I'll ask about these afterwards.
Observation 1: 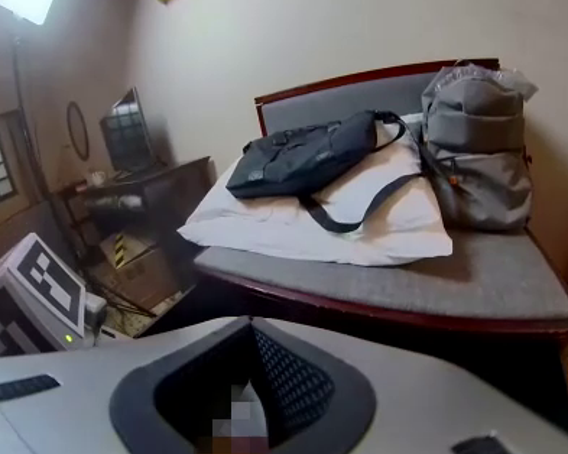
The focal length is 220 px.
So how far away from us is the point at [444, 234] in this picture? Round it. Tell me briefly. Somewhere near 15 in.
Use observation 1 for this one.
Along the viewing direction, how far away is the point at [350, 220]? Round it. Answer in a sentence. I'd estimate 19 in.
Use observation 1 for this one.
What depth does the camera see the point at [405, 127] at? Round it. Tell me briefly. Estimated at 20 in.
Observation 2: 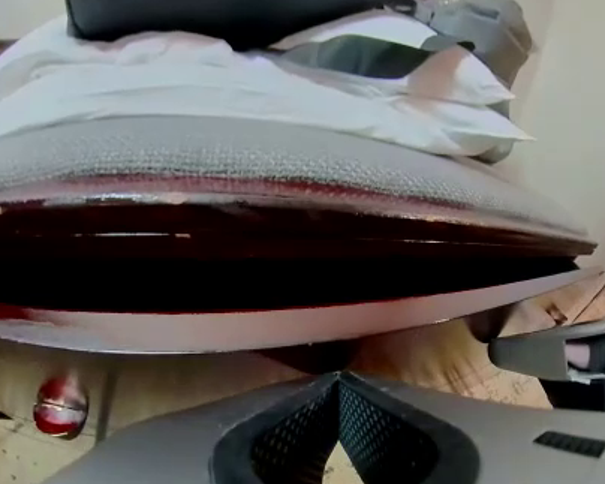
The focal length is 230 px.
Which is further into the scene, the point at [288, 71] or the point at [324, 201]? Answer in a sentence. The point at [288, 71] is more distant.
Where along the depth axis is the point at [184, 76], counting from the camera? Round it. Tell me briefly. Maybe 6 in.
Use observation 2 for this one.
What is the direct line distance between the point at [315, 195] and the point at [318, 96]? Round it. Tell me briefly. 6 in
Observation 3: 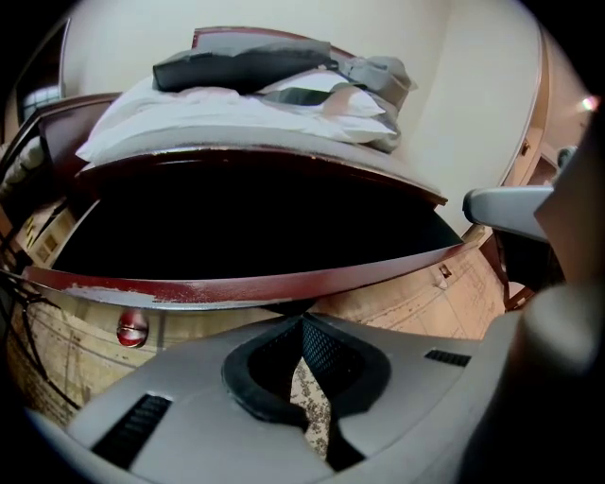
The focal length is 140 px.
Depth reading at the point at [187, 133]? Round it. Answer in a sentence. Its depth is about 6 in.
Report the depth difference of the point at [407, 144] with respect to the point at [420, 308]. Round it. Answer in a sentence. It's 8 in deeper.
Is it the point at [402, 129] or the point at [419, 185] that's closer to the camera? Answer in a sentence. The point at [419, 185] is the nearer one.
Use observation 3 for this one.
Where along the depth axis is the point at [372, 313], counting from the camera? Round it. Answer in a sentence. Its depth is about 20 in.
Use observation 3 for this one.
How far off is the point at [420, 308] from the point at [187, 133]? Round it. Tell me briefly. Looks like 40 in.
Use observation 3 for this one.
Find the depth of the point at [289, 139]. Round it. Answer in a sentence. It's 8 in away.
